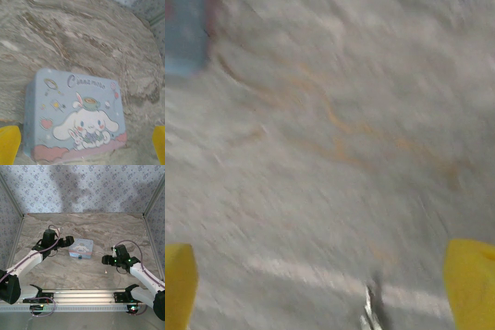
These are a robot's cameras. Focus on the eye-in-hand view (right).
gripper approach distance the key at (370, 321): 3.9 cm.
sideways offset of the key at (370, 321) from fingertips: 2.4 cm to the right.
